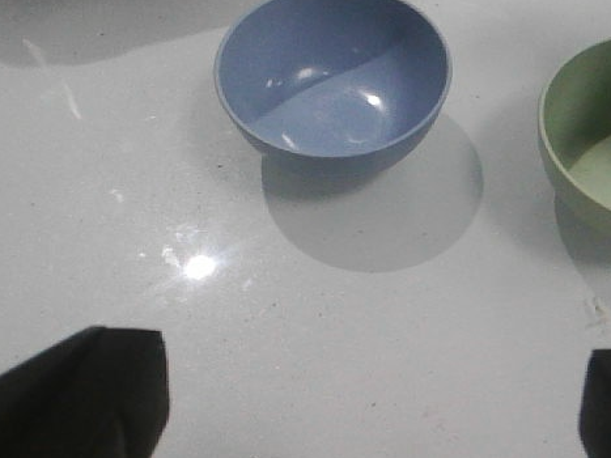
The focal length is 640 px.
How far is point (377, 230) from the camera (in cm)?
37.7
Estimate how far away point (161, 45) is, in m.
0.453
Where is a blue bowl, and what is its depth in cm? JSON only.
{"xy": [331, 75], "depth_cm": 42.9}
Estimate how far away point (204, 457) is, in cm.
31.1
